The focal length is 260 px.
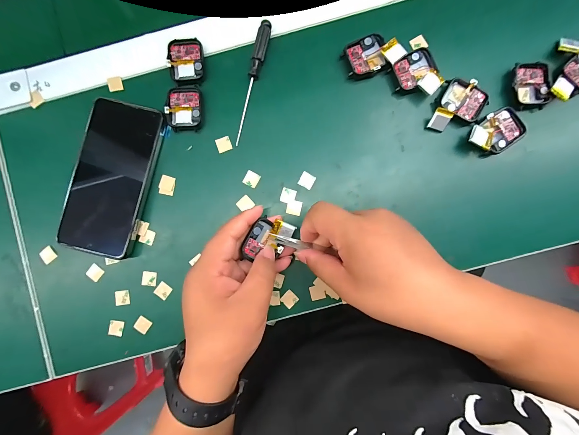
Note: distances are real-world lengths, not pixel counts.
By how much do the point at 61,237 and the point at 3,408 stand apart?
481mm

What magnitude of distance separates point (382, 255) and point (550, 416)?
0.481ft

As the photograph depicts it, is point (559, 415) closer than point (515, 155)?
Yes

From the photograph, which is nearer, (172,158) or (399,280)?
(399,280)

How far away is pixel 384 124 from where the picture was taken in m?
0.280

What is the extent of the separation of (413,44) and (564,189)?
225 millimetres

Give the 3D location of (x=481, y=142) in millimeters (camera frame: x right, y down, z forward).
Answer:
(191, -75, 259)

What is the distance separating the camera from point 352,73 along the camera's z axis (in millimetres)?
275

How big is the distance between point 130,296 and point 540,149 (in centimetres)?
46.6

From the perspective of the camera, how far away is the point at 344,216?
0.198 m

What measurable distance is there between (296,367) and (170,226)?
0.201 metres

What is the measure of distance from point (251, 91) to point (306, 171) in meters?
0.105

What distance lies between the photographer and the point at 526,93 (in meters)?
0.273

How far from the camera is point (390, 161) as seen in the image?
0.916 ft

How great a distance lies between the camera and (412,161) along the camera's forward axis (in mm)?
280

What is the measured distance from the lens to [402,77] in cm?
27.3

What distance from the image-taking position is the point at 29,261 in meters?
0.286

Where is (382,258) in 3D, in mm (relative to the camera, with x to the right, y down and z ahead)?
(64, 28, 181)

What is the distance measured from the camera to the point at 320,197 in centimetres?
28.1

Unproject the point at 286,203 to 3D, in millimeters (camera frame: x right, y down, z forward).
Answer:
(-3, -15, 282)

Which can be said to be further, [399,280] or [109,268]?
[109,268]
